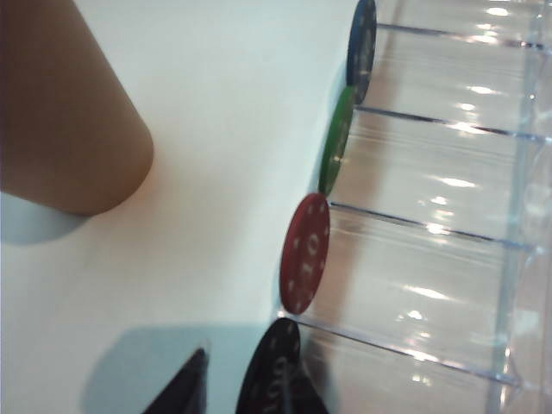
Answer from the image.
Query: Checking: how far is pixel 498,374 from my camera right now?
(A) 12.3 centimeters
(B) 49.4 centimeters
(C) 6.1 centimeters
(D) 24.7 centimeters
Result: (A)
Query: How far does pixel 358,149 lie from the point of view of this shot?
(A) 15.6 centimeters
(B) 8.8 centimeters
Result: (A)
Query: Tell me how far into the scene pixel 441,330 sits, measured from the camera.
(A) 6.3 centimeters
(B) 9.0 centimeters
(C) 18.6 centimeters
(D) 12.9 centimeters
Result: (D)
